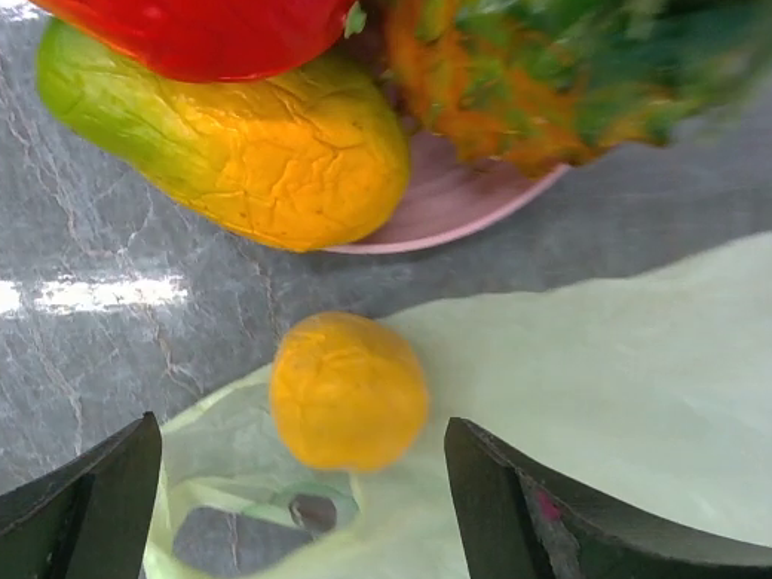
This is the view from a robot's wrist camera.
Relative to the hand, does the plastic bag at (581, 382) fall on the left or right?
Right
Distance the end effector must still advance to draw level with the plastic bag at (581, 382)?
0.079 metres
